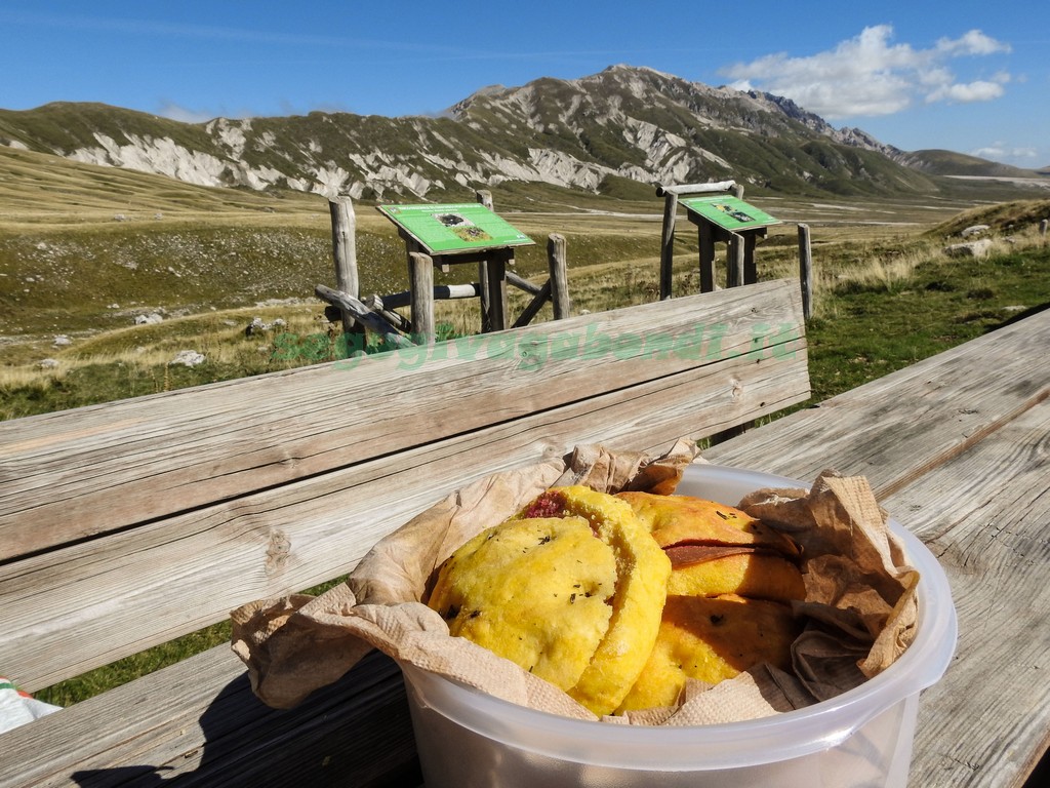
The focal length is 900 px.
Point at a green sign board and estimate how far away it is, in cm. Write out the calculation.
Position in the image: (454, 227)
Opposite edges: (379, 211), (531, 239)
Apparent size = sqrt((531 - 379)**2 + (239 - 211)**2) = 155 px
Real size ~ 85.6 cm
Distance from the camera = focal length * real size / apparent size = 900 * 85.6 / 155 = 497.0 cm
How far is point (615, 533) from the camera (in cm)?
123.6
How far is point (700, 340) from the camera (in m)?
2.308
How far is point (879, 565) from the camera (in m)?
1.240
